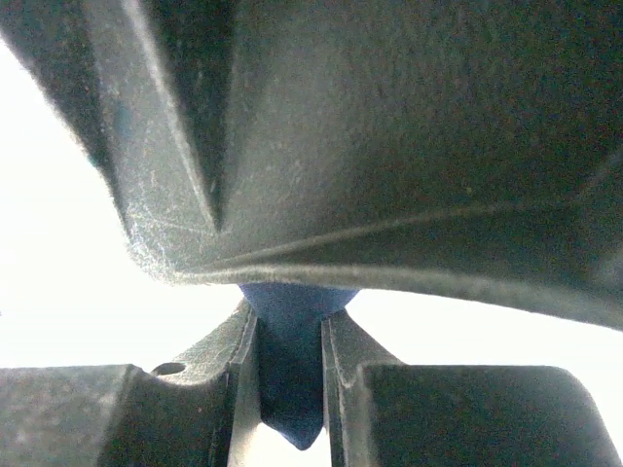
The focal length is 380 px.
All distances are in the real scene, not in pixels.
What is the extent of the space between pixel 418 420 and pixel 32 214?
191 millimetres

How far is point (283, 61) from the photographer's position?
0.040m

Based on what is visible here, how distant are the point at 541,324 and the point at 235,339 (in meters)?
0.130

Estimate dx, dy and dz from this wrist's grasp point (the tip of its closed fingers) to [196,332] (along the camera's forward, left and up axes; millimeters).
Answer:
(20, 46, -23)

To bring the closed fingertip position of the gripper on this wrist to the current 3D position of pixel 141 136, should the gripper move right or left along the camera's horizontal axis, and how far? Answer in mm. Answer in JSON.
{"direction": "left", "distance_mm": 20}

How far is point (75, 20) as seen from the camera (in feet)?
0.156

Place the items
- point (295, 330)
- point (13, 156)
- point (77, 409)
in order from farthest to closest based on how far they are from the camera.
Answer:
point (13, 156)
point (295, 330)
point (77, 409)

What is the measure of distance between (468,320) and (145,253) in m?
0.129

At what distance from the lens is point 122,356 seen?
6.86 inches

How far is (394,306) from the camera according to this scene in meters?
0.158

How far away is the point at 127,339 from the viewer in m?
0.173

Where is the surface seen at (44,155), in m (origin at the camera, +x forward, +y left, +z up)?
(0.161, 0.115, 0.034)

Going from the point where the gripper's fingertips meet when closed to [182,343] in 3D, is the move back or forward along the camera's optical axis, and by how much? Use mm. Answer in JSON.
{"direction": "forward", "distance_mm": 21}

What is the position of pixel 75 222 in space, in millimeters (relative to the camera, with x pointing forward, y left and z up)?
(165, 104, 6)

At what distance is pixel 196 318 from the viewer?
16.7 centimetres

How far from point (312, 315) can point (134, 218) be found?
1.86 inches

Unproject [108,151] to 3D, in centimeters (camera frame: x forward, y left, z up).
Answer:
(6.4, 3.4, 1.4)

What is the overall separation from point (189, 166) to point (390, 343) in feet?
0.428

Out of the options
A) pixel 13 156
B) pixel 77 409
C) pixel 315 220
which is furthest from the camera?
pixel 13 156

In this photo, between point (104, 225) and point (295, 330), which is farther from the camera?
point (104, 225)

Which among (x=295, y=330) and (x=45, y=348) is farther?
(x=45, y=348)

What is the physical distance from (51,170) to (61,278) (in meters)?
0.048

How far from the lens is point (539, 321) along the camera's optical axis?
154 mm

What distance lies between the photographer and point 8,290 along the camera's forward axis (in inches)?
6.84

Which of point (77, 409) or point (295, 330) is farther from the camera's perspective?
point (295, 330)

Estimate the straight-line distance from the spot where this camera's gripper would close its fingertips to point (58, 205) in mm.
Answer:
111

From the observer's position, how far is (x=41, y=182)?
6.44 inches
